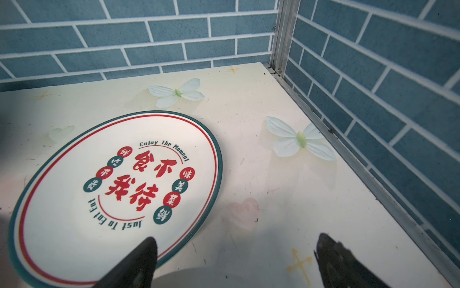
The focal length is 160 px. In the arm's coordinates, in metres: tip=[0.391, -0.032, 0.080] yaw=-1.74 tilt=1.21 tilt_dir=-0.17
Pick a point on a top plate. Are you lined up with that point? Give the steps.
Top plate: pixel (130, 183)
Going straight down, the gripper lands at: (232, 267)
Offset right in the picture ≈ -0.124 m
Offset up in the picture ≈ 0.080 m
Picture right, in the arm's axes = (cos(yaw), sin(yaw)) = (cos(-1.74), sin(-1.74)) = (-0.168, -0.986)
Picture up, in the arm's axes = (-sin(yaw), cos(yaw)) = (0.986, -0.168)
Move = offset right × picture right + offset up × picture up = -0.124 × (-0.168, -0.986) + 0.080 × (0.986, -0.168) = (0.100, 0.109) m
New position = tip + move = (0.391, -0.032) + (0.100, 0.109) = (0.491, 0.077) m
Distance to move = √(0.100² + 0.109²) = 0.148 m
Lined up (within 0.02 m)? 0.148 ≥ 0.02, so no
